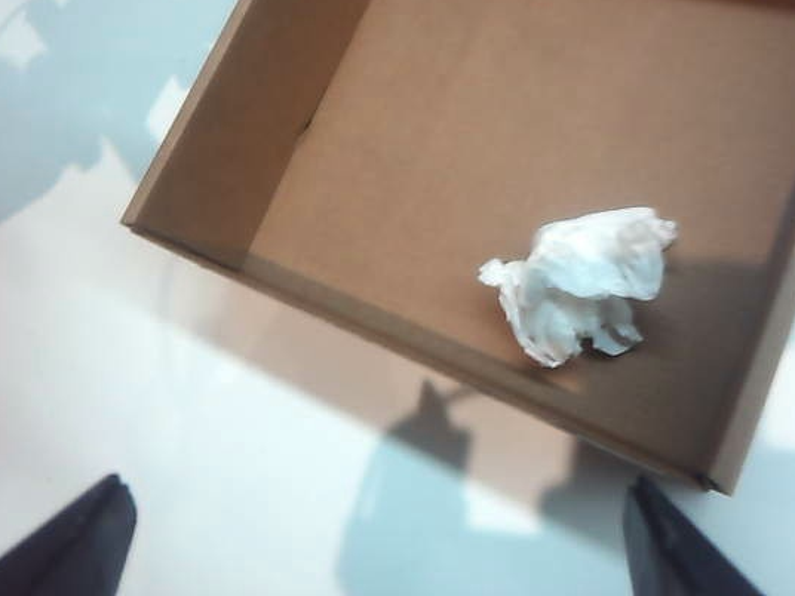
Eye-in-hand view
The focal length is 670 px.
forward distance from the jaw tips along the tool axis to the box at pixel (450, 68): 21.2 centimetres.
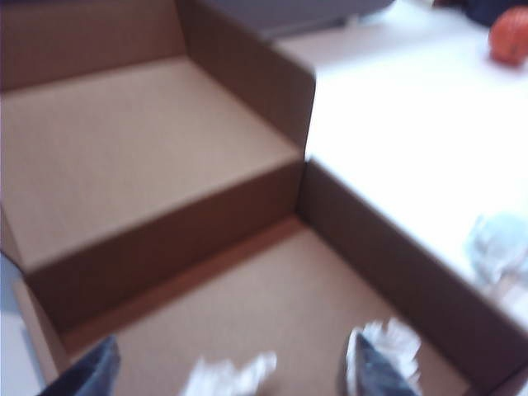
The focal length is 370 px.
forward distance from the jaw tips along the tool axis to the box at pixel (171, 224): 13.3 centimetres.
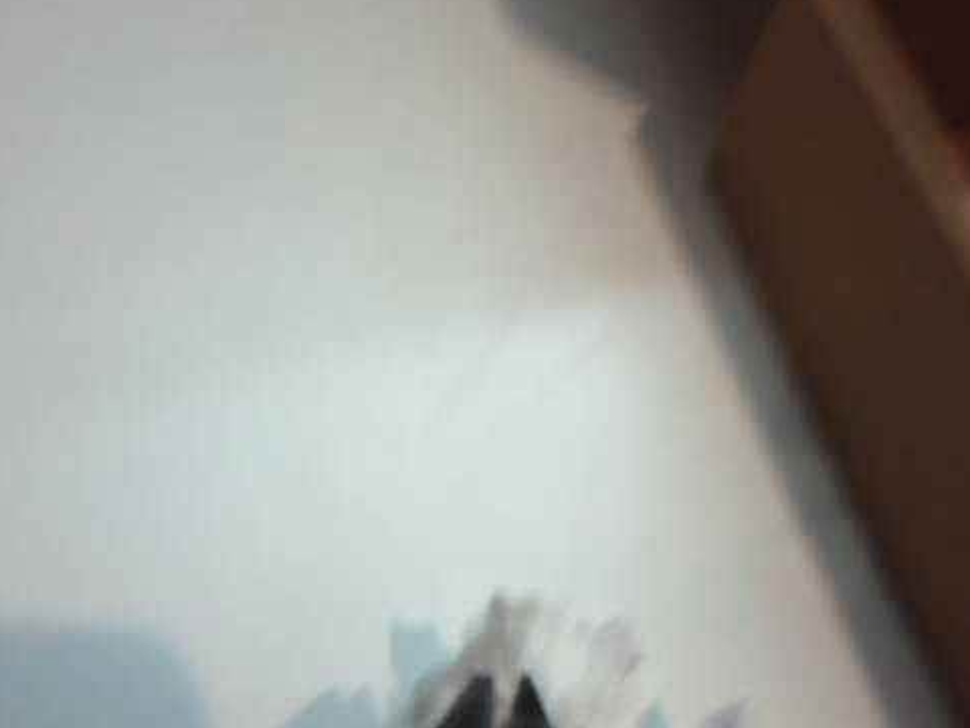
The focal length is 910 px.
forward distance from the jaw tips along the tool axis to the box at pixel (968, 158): 16.8 centimetres.
